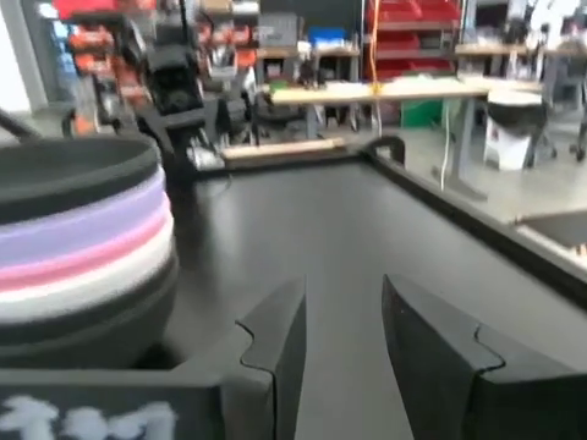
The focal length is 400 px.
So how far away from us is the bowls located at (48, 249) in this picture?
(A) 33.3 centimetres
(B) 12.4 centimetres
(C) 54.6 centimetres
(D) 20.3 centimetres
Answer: (D) 20.3 centimetres
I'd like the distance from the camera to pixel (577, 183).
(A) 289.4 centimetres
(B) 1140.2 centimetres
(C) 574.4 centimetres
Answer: (A) 289.4 centimetres
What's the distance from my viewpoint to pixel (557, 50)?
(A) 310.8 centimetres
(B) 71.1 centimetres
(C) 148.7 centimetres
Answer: (A) 310.8 centimetres
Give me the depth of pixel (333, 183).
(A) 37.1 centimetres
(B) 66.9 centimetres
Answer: (B) 66.9 centimetres
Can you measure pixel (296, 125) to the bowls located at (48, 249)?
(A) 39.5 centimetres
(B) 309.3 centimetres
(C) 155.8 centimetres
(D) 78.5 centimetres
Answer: (B) 309.3 centimetres
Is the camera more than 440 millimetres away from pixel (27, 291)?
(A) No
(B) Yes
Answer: (A) No
